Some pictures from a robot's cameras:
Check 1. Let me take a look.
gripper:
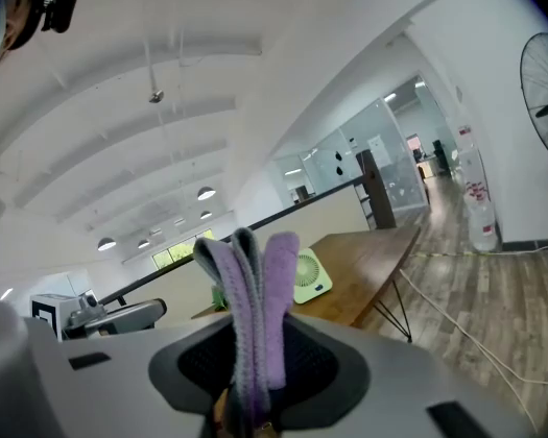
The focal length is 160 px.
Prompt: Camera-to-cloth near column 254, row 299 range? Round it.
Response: 8cm.

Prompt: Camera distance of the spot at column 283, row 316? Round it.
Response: 9cm.

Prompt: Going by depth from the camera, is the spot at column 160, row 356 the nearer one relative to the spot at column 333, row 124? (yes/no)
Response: Yes.

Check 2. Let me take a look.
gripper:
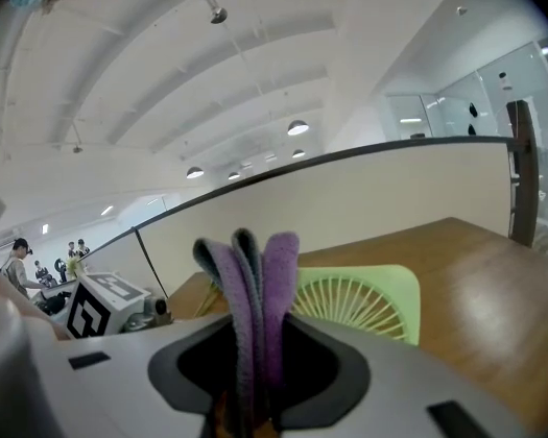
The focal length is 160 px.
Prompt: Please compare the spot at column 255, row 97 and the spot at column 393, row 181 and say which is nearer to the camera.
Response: The spot at column 393, row 181.

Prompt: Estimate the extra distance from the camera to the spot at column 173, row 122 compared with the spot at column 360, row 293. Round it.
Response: 312cm.

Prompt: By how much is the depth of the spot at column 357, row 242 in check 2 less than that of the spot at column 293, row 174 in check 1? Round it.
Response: 418cm.

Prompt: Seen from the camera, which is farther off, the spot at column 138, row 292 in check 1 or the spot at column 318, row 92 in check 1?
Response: The spot at column 318, row 92 in check 1.

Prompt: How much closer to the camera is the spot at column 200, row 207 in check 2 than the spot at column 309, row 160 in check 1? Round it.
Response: 432cm.

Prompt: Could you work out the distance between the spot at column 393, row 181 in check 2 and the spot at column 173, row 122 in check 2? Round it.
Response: 463cm.

